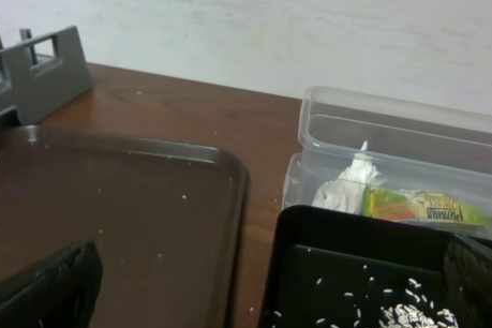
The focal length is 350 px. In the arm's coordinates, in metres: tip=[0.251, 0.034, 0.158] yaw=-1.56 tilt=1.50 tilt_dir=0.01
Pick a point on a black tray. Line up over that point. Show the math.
Black tray: pixel (330, 242)
Where the gripper would land: below the image
Offset right in the image ≈ 0.072 m
Offset up in the image ≈ 0.166 m
Image right, in the arm's axes = (cos(yaw), sin(yaw)) = (cos(-1.56), sin(-1.56)) = (0.011, -1.000)
Image up, in the arm's axes = (-sin(yaw), cos(yaw)) = (1.000, 0.011)
Move = offset right × image right + offset up × image up = 0.072 × (0.011, -1.000) + 0.166 × (1.000, 0.011) = (0.167, -0.070) m
New position = tip + move = (0.251, 0.034) + (0.167, -0.070) = (0.418, -0.036) m
Distance to move = √(0.167² + (-0.070)²) = 0.181 m
Lined up already (within 0.02 m)? 0.181 ≥ 0.02, so no
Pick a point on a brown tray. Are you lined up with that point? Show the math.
Brown tray: pixel (45, 189)
Where the gripper would land: below the image
Offset right in the image ≈ -0.209 m
Offset up in the image ≈ 0.209 m
Image right, in the arm's axes = (cos(yaw), sin(yaw)) = (cos(-1.56), sin(-1.56)) = (0.011, -1.000)
Image up, in the arm's axes = (-sin(yaw), cos(yaw)) = (1.000, 0.011)
Move = offset right × image right + offset up × image up = -0.209 × (0.011, -1.000) + 0.209 × (1.000, 0.011) = (0.207, 0.211) m
New position = tip + move = (0.251, 0.034) + (0.207, 0.211) = (0.458, 0.245) m
Distance to move = √(0.207² + 0.211²) = 0.296 m
Lined up (within 0.02 m)? 0.296 ≥ 0.02, so no
